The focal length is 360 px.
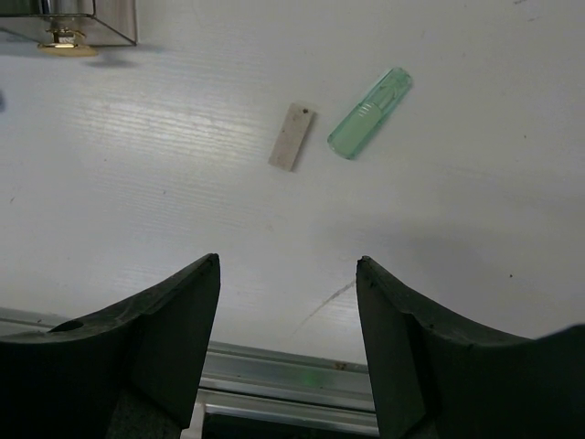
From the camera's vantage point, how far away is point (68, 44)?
26.2 cm

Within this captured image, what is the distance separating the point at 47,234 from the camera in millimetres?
334

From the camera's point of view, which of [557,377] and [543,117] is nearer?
[557,377]

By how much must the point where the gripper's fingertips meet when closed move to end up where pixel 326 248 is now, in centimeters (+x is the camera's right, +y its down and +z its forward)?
(2.9, 0.9, 17.5)

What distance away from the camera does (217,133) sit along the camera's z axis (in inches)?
12.26

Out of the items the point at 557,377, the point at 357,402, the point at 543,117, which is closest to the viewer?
the point at 557,377

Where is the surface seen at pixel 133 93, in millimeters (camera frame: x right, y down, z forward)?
(-145, -107, 309)

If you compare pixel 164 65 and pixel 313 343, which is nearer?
pixel 164 65

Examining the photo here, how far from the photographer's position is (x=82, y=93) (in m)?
0.311

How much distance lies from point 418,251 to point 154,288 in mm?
262

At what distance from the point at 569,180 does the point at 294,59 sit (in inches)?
10.08

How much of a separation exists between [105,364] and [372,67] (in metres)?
0.293

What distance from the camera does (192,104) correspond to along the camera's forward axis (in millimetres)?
308

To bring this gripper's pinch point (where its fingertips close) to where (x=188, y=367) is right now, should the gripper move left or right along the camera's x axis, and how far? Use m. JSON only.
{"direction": "left", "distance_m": 0.029}

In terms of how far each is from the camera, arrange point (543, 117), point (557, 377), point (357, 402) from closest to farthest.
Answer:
1. point (557, 377)
2. point (543, 117)
3. point (357, 402)

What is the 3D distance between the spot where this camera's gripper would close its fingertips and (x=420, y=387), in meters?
0.087

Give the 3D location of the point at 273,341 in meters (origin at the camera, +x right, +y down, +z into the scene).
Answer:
(-0.026, 0.119, 0.342)

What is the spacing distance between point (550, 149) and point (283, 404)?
34.0 cm

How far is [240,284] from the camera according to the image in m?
0.333

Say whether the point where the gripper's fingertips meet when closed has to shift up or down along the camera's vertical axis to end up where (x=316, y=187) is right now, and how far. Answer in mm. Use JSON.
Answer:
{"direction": "up", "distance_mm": 44}

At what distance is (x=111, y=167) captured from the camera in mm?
320

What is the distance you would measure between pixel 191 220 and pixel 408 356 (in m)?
0.279

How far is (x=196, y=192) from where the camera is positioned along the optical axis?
321 mm

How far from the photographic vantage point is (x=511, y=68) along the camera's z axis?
0.292 metres

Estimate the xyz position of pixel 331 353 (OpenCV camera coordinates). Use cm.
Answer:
(2.9, 13.0, 34.1)

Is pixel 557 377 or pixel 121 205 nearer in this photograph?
pixel 557 377

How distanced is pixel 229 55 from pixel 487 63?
0.702 feet
